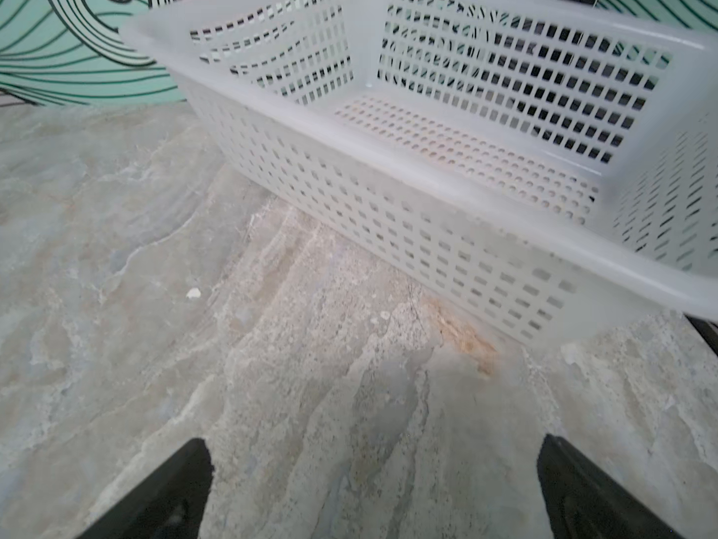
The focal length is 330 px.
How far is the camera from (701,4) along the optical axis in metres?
0.235

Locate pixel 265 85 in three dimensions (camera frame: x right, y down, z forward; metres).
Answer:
(-0.080, -0.151, 0.294)

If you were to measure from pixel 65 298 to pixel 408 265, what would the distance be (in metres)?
0.215

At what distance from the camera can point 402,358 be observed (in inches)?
7.55

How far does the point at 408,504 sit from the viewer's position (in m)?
0.150

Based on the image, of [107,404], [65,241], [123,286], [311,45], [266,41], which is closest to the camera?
[107,404]

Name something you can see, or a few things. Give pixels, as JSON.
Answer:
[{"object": "white mesh basket", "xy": [450, 180]}]

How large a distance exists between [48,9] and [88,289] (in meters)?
0.306

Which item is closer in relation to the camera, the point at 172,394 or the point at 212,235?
the point at 172,394

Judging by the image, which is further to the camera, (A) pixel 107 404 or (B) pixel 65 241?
(B) pixel 65 241

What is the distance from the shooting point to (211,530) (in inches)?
5.68

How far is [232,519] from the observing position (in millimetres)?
147

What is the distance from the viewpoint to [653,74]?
8.74 inches

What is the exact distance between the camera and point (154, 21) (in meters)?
0.222

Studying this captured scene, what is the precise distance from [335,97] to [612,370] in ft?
1.071

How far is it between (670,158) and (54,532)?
0.377m

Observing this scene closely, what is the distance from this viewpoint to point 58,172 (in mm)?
294

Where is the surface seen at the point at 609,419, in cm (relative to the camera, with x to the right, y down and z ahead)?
(13.2, 7.4, 17.2)
